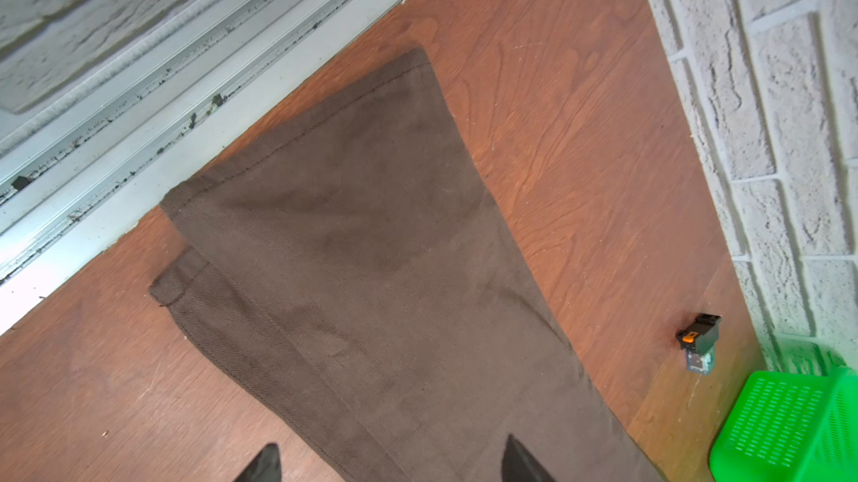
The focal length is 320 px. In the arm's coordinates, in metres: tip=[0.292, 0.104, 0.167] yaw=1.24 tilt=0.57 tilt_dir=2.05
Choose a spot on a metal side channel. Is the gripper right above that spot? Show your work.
Metal side channel: at (93, 140)
Going straight down, the gripper lands at: (303, 335)
Offset right in the image ≈ -0.126 m
Offset up in the image ≈ 0.127 m
Image right, in the arm's axes = (cos(yaw), sin(yaw)) = (cos(1.24), sin(1.24)) = (0.325, 0.946)
Image up, in the arm's axes = (-sin(yaw), cos(yaw)) = (-0.946, 0.325)
Move = offset right × image right + offset up × image up = -0.126 × (0.325, 0.946) + 0.127 × (-0.946, 0.325) = (-0.161, -0.078) m
New position = tip + move = (0.292, 0.104) + (-0.161, -0.078) = (0.131, 0.026) m
Length of the move = √((-0.161)² + (-0.078)²) = 0.179 m
Lined up (within 0.02 m)? 0.179 ≥ 0.02, so no
